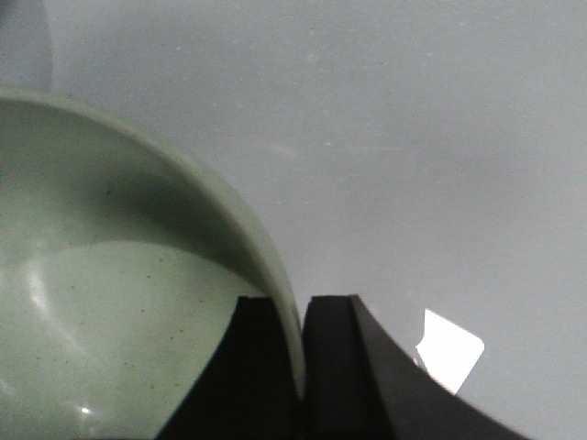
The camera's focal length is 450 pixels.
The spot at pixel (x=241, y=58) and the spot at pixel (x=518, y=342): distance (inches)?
6.5 in
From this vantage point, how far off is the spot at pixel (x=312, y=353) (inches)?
3.6 in
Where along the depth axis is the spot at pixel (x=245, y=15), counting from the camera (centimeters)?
19.3 cm
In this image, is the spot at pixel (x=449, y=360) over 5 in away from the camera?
yes
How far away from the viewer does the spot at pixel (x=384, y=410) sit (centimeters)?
7.2 cm
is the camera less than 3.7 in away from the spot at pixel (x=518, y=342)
no
